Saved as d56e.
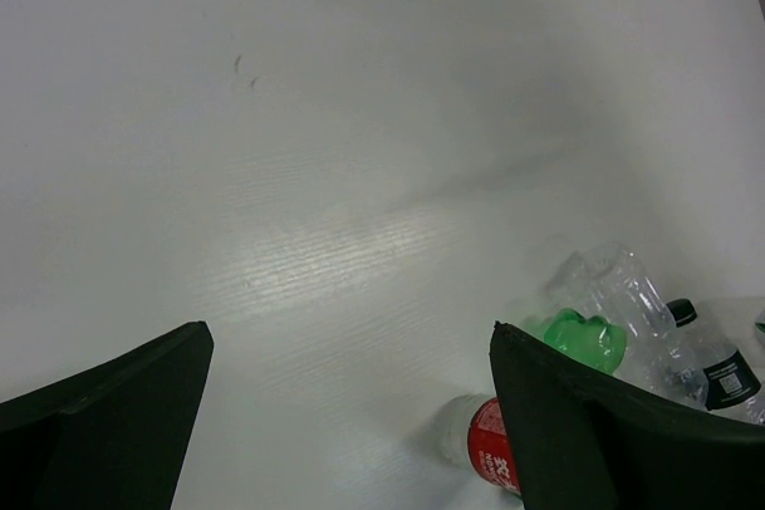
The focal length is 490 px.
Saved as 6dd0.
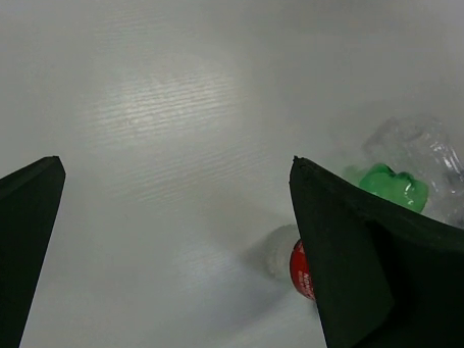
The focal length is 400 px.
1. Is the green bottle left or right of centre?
Right
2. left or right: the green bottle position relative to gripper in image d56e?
Right
